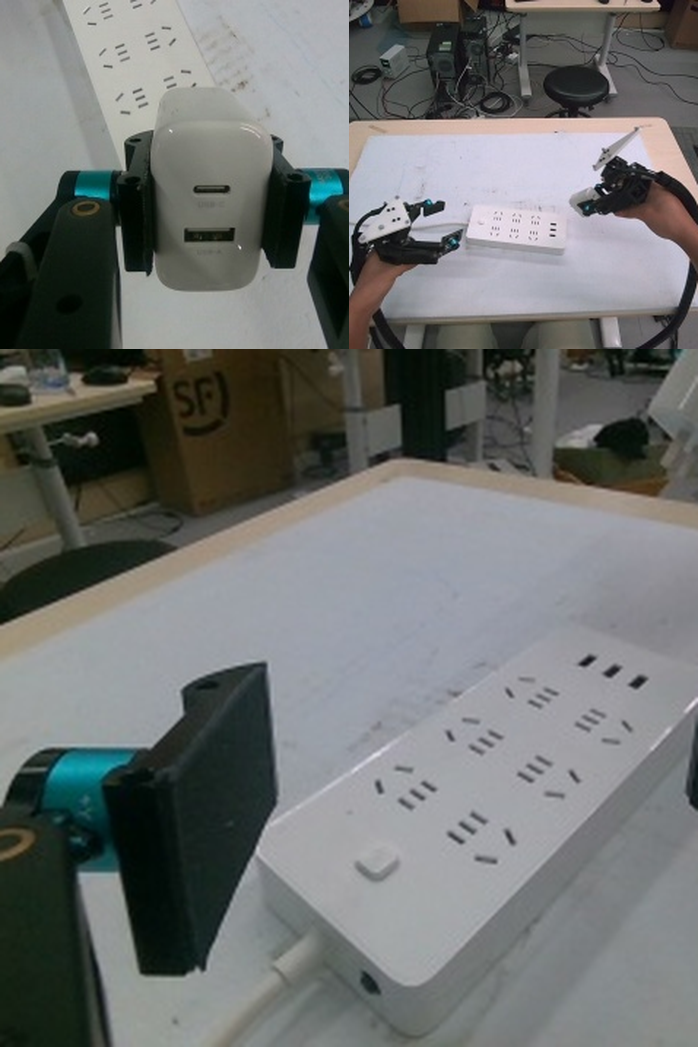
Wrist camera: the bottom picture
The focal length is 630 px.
Would a 5 centimeters slot accommodate the power strip at pixel (495, 798) widthwise? (Y/N)
N.
What's the distance to the power strip at pixel (495, 798) from the camera position?
Depth: 24.2 centimeters.
